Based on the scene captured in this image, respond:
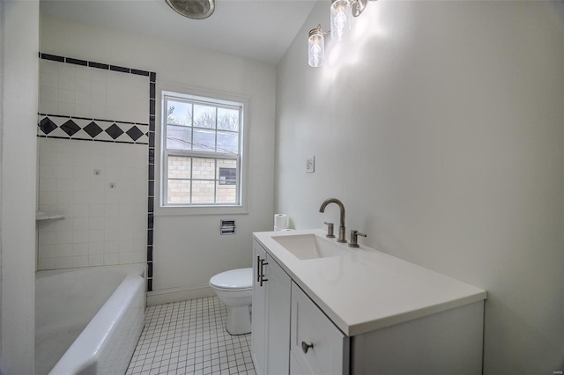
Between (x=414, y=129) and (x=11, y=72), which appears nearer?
(x=11, y=72)

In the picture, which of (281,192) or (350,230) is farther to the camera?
(281,192)

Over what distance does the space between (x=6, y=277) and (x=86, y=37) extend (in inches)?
88.4

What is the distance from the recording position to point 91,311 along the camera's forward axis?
1710mm

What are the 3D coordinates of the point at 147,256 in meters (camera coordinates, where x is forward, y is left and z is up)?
(2.03, 1.29, -0.66)

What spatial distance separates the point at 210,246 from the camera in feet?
7.32

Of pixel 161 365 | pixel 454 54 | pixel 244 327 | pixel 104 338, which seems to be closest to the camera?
pixel 454 54

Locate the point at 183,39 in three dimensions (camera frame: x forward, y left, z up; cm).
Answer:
(204, 95, 143)

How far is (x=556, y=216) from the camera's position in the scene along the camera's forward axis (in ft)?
1.70

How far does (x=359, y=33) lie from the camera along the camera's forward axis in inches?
45.8

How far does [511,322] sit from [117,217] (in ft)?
8.35

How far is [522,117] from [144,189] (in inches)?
96.2

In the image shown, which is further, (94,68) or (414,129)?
(94,68)

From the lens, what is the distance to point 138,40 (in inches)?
78.7

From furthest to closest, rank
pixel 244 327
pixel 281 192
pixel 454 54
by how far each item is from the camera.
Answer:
pixel 281 192 > pixel 244 327 > pixel 454 54

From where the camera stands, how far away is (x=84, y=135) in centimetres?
184

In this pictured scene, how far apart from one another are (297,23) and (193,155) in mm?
1567

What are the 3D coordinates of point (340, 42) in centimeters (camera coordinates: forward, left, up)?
(132, -37, 91)

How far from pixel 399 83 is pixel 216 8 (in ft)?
5.24

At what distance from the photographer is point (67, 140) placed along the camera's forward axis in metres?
1.79

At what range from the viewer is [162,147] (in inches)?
82.7

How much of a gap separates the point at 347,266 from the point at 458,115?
0.66 meters

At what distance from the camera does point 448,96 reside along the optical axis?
0.75 m
